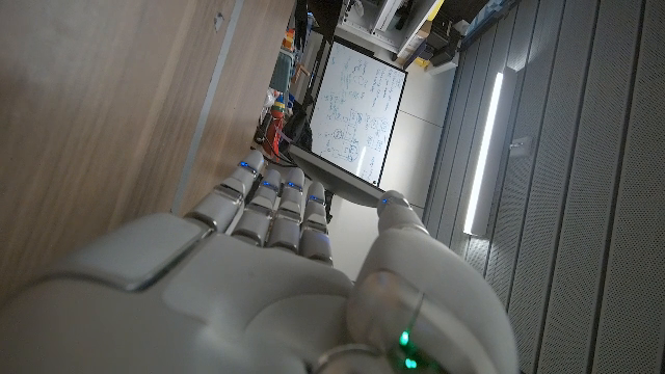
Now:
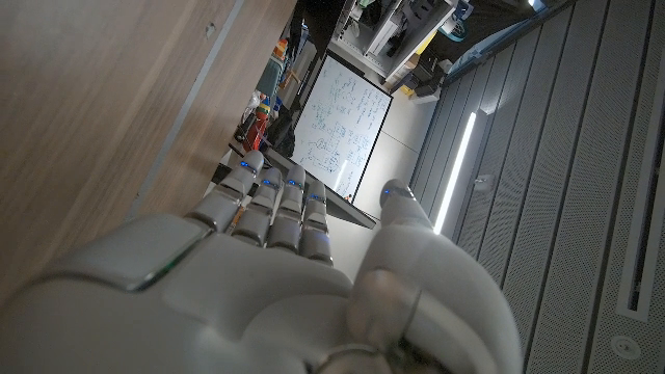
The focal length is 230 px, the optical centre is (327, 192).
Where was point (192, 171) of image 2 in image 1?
[220, 180]
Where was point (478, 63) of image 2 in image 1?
[499, 17]
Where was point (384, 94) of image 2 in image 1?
[398, 70]
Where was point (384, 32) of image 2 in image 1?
[391, 5]
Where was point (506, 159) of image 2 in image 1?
[545, 117]
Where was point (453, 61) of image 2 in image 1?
[470, 21]
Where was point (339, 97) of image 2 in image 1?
[350, 82]
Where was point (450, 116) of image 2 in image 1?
[472, 82]
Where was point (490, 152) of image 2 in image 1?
[525, 112]
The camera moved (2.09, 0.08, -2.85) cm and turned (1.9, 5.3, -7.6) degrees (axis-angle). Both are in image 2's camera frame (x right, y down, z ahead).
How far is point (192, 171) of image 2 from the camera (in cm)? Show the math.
Same point in image 1: (220, 180)
Lens distortion: small
Corrected for the turn = (220, 180) rotated by (-1.9, -5.3, 7.6) degrees = (195, 171)
Parallax in x = 195 - 192 = 3 px, too small to triangulate
Depth by eye: about 39.1 cm
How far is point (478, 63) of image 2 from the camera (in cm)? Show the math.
Same point in image 1: (499, 17)
Lens distortion: small, but non-square pixels can throw off triangulation
Depth by eye: about 219.1 cm
